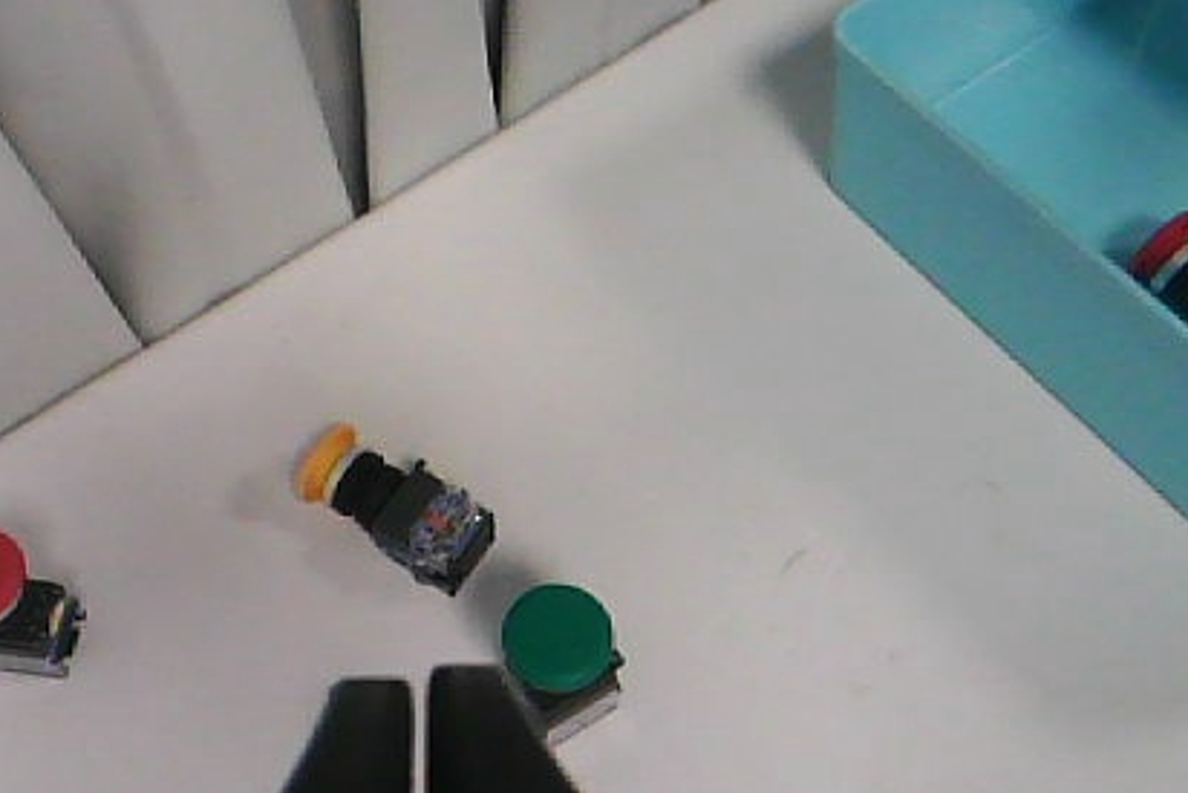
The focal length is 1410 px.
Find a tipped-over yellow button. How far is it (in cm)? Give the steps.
Location: (335, 442)
Edges: (300, 498), (342, 425)
Size in the image = sqrt((342 - 300)^2 + (498 - 425)^2) = 84 px
True size ≈ 3.4 cm
Depth = focal length * true size / size in the image = 1410 * 3.4 / 84 = 57.1 cm
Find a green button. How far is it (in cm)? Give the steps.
Location: (555, 630)
Edges: (503, 638), (612, 638)
Size in the image = 612 - 503 = 109 px
True size ≈ 3.8 cm
Depth = focal length * true size / size in the image = 1410 * 3.8 / 109 = 49.2 cm
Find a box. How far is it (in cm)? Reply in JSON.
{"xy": [1137, 53], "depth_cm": 65.9}
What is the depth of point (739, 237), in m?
0.64
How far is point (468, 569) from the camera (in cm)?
57.5
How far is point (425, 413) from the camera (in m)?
0.62
